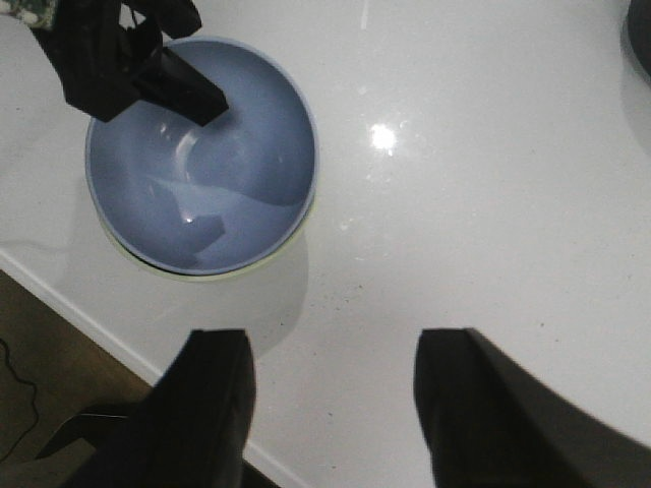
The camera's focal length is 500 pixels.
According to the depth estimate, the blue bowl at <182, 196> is 0.341 meters from the camera.
